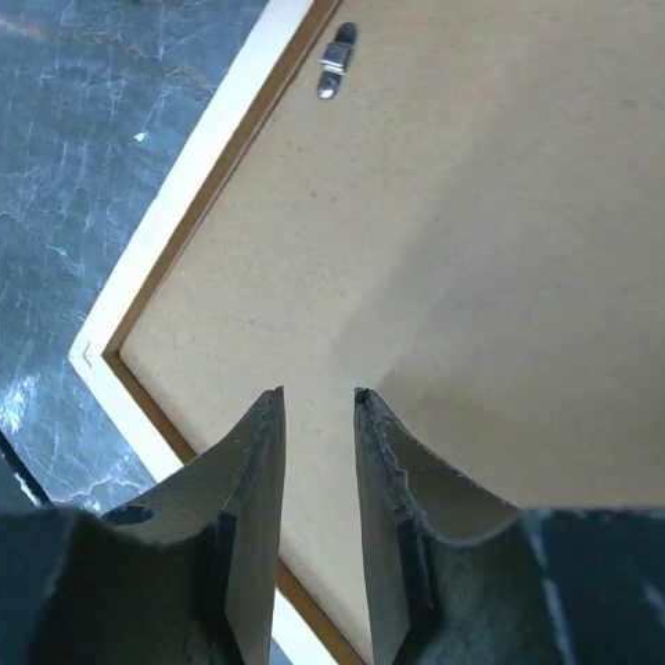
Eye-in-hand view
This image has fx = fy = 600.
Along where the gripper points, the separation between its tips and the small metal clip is 9.4 cm.
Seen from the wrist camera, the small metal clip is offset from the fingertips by 0.5 cm to the right.
